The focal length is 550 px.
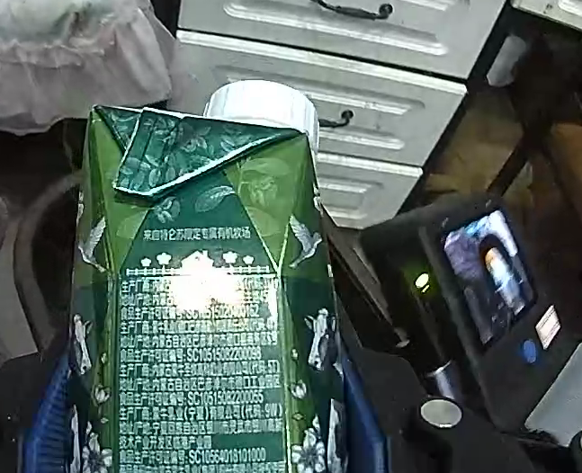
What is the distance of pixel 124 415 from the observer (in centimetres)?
7.8

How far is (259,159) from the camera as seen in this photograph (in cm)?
9.9

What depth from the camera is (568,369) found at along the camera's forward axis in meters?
0.199

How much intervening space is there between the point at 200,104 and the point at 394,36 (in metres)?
0.296

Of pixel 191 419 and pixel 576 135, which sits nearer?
pixel 191 419

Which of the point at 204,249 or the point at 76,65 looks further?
the point at 76,65

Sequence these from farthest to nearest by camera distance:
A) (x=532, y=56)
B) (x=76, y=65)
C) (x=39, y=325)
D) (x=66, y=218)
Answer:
(x=532, y=56) > (x=76, y=65) > (x=66, y=218) > (x=39, y=325)

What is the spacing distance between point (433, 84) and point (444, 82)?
0.065ft

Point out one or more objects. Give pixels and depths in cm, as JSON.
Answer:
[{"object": "white drawers", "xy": [323, 5], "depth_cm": 64.7}, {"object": "green drink carton", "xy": [201, 374], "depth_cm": 8.3}]

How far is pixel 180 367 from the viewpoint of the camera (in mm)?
83

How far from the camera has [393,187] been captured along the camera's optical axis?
0.946 meters

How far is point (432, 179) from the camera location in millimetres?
986

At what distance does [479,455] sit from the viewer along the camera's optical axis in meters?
0.074

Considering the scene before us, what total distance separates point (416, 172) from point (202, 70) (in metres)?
0.402

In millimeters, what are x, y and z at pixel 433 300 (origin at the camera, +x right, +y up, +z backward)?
(50, -23, -190)

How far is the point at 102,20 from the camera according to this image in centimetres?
62.2

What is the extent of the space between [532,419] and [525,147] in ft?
2.281

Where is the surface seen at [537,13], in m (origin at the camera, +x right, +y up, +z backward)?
(0.373, 0.310, -0.705)
